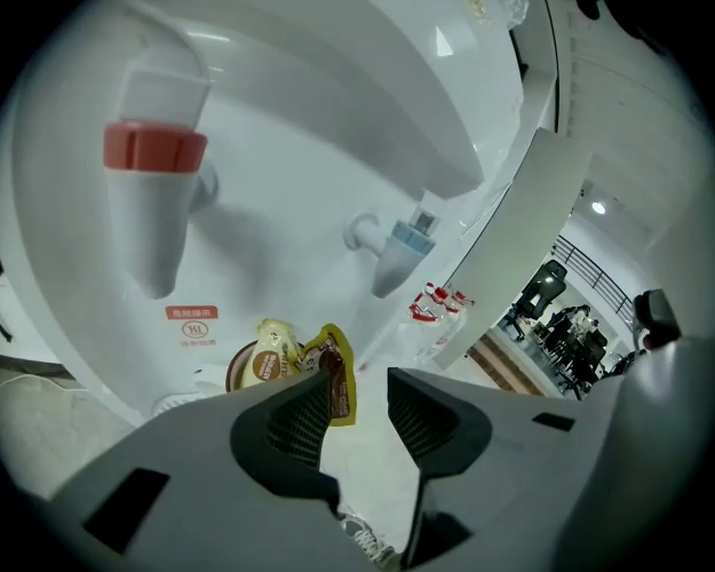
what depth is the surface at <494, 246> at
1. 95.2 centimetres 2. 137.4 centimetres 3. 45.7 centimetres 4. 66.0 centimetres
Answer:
1
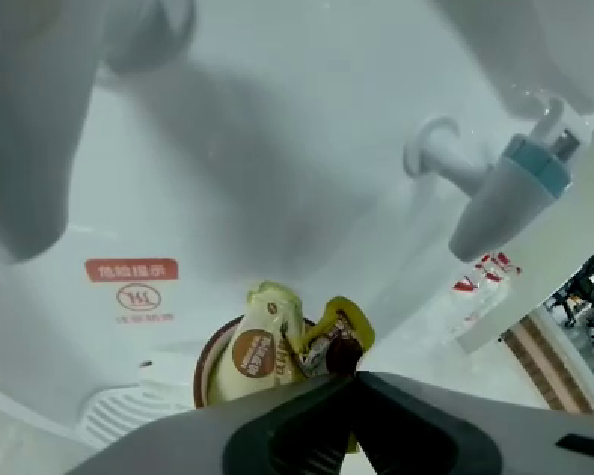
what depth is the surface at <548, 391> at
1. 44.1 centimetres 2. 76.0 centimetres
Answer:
2
